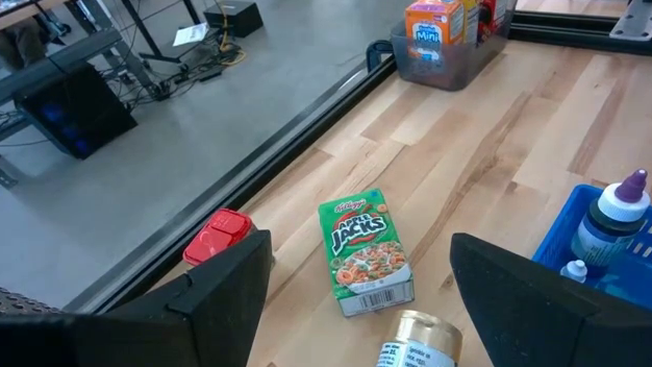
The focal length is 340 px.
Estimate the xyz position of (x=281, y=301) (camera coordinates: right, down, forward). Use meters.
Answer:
(-0.048, 0.129, 0.368)

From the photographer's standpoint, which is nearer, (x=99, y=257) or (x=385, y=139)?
(x=385, y=139)

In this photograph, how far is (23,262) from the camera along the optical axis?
1.969 meters

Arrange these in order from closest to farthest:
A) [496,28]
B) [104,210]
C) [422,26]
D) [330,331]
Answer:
[330,331]
[422,26]
[496,28]
[104,210]

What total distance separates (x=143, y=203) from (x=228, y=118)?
33.70 inches

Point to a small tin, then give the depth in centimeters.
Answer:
(418, 343), 25.2 centimeters

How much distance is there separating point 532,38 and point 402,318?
1.869 ft

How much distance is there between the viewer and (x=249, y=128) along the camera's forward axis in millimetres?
2369

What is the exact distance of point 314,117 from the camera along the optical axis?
0.566m

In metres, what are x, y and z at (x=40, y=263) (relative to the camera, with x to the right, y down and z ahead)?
(-1.633, 0.455, 1.930)

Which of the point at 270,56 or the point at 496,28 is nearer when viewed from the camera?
the point at 496,28

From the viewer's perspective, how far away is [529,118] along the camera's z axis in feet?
1.524

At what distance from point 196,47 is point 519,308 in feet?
13.120

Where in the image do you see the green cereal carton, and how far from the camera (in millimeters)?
[364,249], 338 millimeters

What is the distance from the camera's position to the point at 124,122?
2.693m

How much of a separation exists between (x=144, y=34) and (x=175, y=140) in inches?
54.37

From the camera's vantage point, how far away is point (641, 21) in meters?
0.523

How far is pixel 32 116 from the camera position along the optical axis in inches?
88.85

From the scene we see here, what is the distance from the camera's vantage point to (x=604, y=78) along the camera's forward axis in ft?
1.579
